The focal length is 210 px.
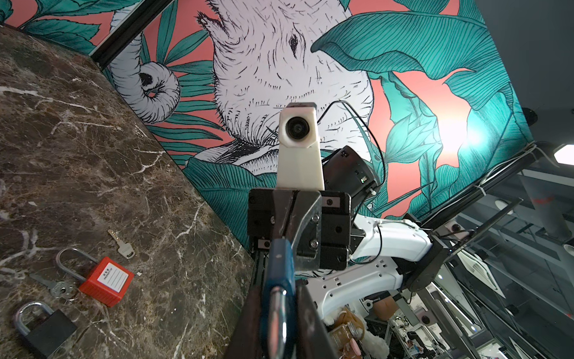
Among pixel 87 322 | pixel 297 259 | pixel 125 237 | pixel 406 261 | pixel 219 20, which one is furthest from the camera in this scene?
pixel 219 20

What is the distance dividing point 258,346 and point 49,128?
0.481m

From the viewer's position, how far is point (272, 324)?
69mm

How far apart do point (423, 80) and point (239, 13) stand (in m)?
0.580

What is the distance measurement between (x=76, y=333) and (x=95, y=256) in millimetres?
89

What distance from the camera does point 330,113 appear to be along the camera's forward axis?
2.215ft

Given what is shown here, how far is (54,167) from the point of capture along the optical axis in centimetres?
30.2

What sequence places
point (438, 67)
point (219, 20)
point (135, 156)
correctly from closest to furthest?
1. point (135, 156)
2. point (219, 20)
3. point (438, 67)

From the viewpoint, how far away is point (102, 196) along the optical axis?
1.131 feet

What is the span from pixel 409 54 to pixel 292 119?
2.128ft

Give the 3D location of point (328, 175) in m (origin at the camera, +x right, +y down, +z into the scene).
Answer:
(0.053, -0.005, 0.283)

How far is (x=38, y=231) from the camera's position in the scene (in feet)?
0.805

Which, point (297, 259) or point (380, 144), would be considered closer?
point (297, 259)

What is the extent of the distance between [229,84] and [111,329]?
0.594 metres

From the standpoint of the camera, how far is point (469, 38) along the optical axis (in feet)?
2.090

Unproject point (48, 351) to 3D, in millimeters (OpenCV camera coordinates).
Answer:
(-225, 152, 196)

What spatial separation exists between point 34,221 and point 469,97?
1.009 m

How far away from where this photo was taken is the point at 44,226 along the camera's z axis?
0.832 ft

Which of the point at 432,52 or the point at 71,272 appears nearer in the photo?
the point at 71,272

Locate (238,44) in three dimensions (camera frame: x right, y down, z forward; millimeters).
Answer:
(-146, -377, 624)

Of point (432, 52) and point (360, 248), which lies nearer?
point (360, 248)

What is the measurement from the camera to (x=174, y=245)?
42.3 cm

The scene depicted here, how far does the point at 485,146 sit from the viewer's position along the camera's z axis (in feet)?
2.382
